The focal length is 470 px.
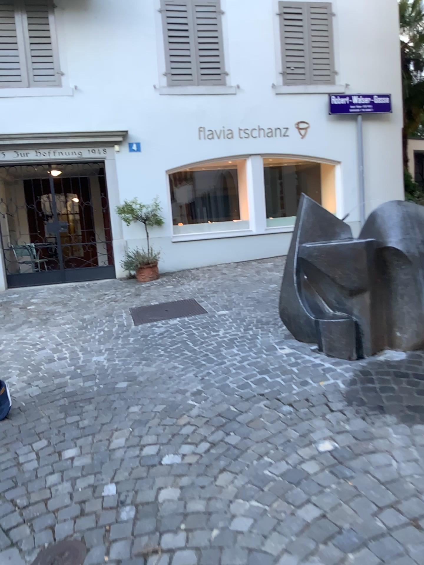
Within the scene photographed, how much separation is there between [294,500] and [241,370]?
1.47m

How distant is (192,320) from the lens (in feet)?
16.2

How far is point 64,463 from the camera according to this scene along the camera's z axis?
2.53 m

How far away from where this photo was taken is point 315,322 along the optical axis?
3518 millimetres

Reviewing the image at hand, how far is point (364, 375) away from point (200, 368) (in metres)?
1.21

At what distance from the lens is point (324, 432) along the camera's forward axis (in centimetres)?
243

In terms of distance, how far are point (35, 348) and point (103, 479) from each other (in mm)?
2438

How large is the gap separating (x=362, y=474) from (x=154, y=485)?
3.12 feet

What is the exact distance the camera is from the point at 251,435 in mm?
2512

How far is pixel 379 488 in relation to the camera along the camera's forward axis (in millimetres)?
1958

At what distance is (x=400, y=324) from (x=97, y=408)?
2169 mm

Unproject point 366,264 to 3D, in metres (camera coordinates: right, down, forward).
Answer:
(1.09, -0.08, 3.27)

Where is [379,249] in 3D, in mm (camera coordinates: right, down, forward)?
(1203, -192, 3334)

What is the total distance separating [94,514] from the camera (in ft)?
6.81

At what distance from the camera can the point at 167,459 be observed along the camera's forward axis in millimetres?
2412

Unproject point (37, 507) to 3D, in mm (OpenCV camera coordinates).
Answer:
(-809, 1079, 2182)

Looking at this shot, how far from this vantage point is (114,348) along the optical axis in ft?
14.1

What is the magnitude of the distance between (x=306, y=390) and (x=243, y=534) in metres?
1.23

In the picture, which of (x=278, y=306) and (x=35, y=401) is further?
(x=278, y=306)
